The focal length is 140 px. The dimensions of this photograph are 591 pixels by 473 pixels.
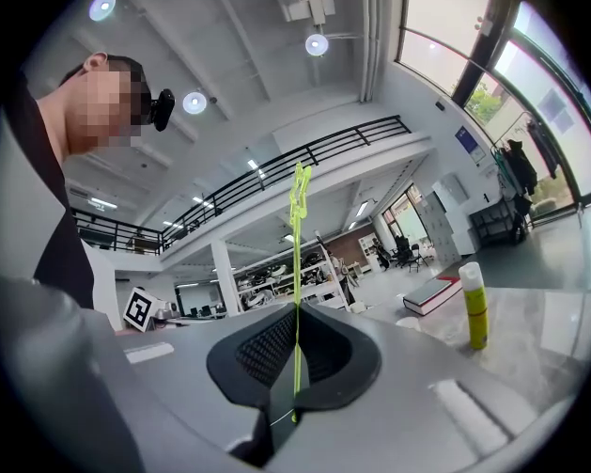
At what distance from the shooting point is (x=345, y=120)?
3.086 metres

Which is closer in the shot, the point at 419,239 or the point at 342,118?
the point at 342,118

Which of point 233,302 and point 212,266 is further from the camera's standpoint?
point 212,266

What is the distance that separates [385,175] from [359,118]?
1737 mm

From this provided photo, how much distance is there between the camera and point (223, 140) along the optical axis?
3777 mm

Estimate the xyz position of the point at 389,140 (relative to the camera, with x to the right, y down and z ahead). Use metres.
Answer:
(1.958, -2.006, 2.291)

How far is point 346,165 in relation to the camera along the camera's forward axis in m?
2.496

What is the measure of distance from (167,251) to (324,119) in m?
5.815

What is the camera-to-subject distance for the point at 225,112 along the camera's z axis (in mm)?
3360

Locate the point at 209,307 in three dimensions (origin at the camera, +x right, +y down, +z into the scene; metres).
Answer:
(-4.380, 3.660, 6.238)

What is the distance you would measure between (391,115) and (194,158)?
20.952 feet

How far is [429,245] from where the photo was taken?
372.4cm

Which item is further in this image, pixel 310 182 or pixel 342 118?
pixel 342 118

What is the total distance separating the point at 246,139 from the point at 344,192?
10.592ft

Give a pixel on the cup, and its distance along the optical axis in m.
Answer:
[411, 323], 0.352 m

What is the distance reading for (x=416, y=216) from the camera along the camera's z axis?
407.9cm

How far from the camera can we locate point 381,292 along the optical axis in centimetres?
348.0

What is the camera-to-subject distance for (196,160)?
3.946 metres

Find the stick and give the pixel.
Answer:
(298, 279)
